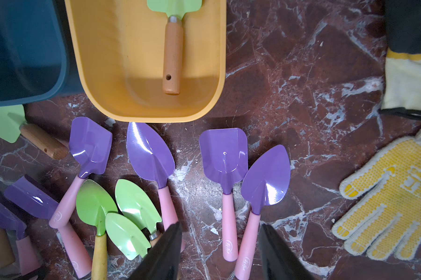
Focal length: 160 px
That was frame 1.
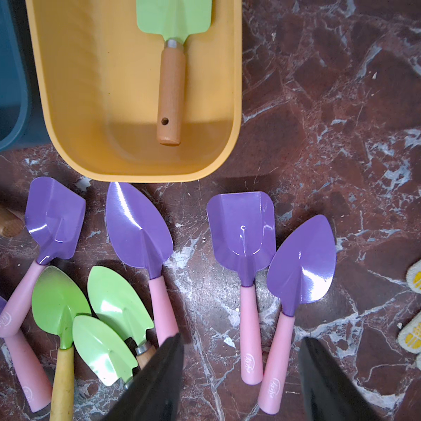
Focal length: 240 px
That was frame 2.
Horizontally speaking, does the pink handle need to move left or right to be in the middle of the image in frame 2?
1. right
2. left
1. right
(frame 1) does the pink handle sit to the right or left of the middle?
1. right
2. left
2. left
